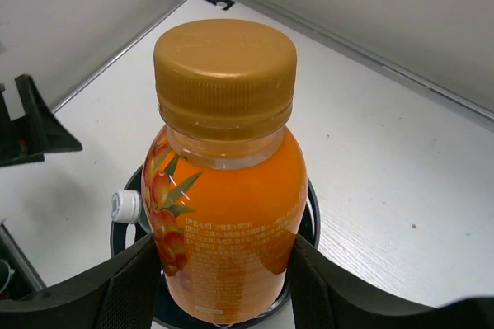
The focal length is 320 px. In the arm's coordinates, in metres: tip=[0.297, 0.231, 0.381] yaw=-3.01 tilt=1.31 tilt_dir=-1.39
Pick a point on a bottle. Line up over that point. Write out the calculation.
Bottle: at (225, 175)
Spot straight below the gripper: (225, 238)
Offset right in the image ≈ 0.013 m
Offset up in the image ≈ 0.000 m
Image right, in the arm's axes = (cos(yaw), sin(yaw)) = (cos(-3.01), sin(-3.01)) = (-0.991, -0.131)
Image up, in the arm's axes = (-sin(yaw), cos(yaw)) = (0.131, -0.991)
Move = offset right * image right + offset up * image up = 0.013 * (-0.991, -0.131) + 0.000 * (0.131, -0.991) = (-0.013, -0.002) m
Goal = tip + move = (0.297, 0.231) + (-0.013, -0.002) = (0.284, 0.229) m
Distance to move = sqrt((-0.013)^2 + (-0.002)^2) = 0.013 m
Lined up before the move (within 0.02 m)? 0.013 < 0.02, so yes
